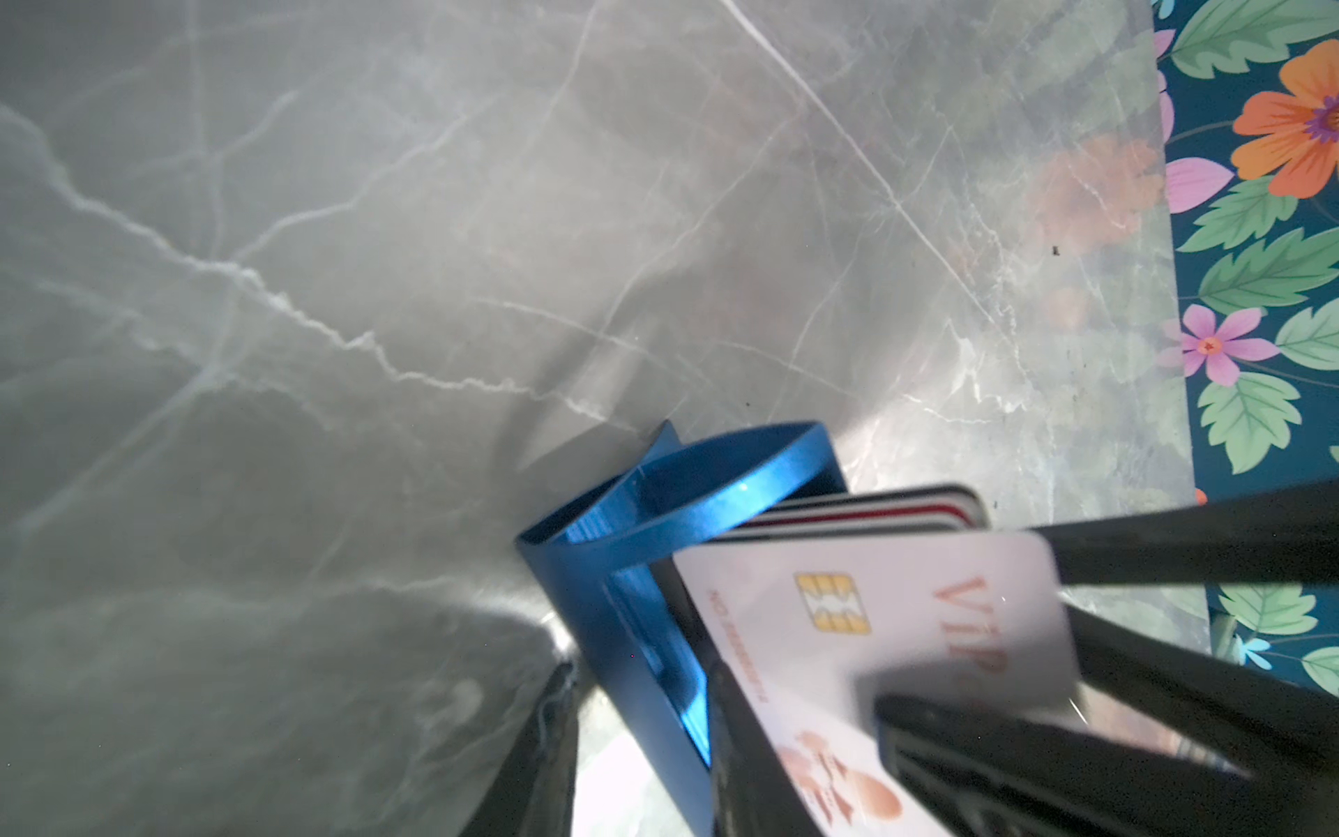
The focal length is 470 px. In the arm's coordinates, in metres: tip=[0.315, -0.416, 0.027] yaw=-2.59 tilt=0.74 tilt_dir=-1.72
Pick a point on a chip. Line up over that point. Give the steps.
Chip: at (829, 603)
Spot straight below the gripper: (654, 683)
Error right in the image ≈ 0.013 m
Error up in the image ≈ 0.021 m
Image right, in the arm's axes = (cos(yaw), sin(yaw)) = (cos(-2.59), sin(-2.59)) = (-0.852, -0.524)
Image up, in the arm's axes = (-sin(yaw), cos(yaw)) = (0.524, -0.852)
Move = error right × image right + error up × image up = 0.013 × (-0.852, -0.524) + 0.021 × (0.524, -0.852) = (0.000, -0.025) m
Target = tip + move = (0.315, -0.416) + (0.000, -0.025) = (0.315, -0.441) m
Length of the move = √(0.000² + (-0.025)²) = 0.025 m
Already lined up (within 0.02 m)? 0.025 ≥ 0.02, so no
